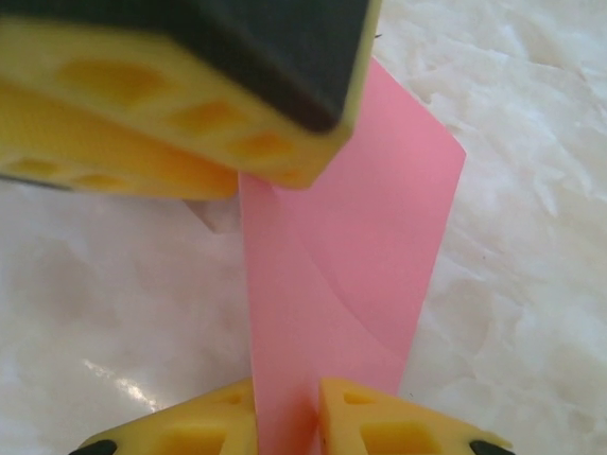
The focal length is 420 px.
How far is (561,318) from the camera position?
154 mm

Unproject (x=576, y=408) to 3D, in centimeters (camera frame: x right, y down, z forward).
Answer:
(9.2, 6.1, 14.0)

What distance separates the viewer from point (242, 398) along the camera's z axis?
79 mm

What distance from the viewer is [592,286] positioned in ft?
0.540

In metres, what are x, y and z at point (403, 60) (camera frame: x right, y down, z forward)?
(0.046, -0.076, 0.194)

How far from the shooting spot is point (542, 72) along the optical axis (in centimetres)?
21.8

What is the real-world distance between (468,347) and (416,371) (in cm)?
2.2

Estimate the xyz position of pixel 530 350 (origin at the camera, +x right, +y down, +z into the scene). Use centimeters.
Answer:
(7.9, 4.3, 14.5)

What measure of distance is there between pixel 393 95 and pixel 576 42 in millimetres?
136

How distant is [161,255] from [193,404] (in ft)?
0.202

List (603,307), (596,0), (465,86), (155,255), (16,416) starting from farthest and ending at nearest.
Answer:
(596,0), (465,86), (603,307), (155,255), (16,416)

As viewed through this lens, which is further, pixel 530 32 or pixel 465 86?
pixel 530 32

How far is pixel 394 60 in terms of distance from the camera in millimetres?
193

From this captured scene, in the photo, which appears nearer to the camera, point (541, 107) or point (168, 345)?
point (168, 345)

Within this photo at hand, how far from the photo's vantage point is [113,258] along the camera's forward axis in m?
0.122

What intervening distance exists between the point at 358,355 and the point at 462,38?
0.173 meters

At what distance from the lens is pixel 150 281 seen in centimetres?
12.2

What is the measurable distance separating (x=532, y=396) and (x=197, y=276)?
0.382 ft

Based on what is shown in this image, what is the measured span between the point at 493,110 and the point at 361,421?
0.563 feet

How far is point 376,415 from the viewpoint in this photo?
71mm

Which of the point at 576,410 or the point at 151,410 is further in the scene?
the point at 576,410

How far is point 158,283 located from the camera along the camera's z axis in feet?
0.402

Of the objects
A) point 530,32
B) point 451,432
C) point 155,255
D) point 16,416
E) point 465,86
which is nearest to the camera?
point 451,432
